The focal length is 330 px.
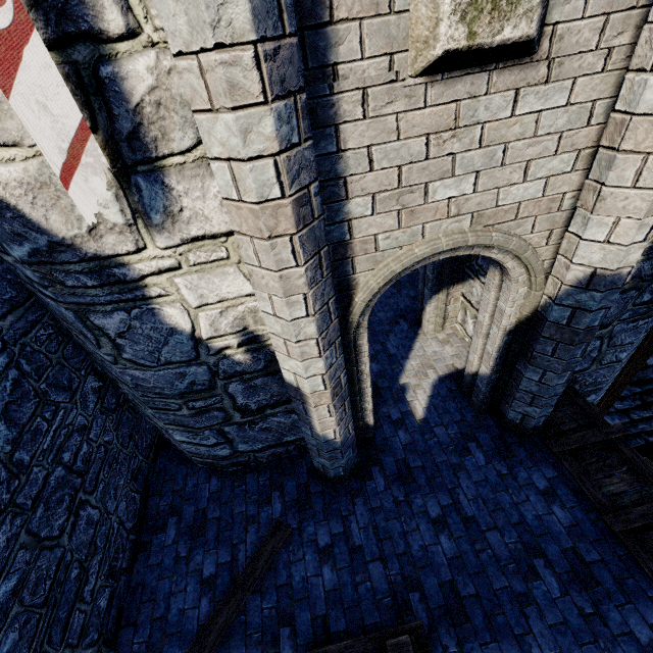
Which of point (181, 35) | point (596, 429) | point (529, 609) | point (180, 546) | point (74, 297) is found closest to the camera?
point (181, 35)

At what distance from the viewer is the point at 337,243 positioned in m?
2.88

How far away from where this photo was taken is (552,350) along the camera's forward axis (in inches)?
149

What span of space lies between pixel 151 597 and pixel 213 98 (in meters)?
5.33

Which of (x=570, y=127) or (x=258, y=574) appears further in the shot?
(x=258, y=574)

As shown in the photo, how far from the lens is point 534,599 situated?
3.56m

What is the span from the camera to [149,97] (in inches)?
80.8

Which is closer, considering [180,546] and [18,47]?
[18,47]

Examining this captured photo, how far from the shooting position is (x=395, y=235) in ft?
9.64

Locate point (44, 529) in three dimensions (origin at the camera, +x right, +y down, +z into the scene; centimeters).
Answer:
(-281, 202, 326)

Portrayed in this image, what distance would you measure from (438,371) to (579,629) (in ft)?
11.5

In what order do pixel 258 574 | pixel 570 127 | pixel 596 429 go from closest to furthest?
pixel 570 127 < pixel 258 574 < pixel 596 429

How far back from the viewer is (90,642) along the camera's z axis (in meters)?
3.48

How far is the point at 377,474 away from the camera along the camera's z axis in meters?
4.76

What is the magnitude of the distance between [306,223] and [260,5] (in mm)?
1080

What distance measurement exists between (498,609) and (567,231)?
4013 millimetres

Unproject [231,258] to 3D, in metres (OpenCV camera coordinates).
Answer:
(-0.83, -0.59, 2.85)

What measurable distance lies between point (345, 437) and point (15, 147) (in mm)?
3932

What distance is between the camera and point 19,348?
344 centimetres

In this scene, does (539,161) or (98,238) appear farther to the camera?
(539,161)

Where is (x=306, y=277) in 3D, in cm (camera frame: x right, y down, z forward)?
(-15, -37, 242)

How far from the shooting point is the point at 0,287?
337 centimetres

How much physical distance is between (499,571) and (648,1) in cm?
524
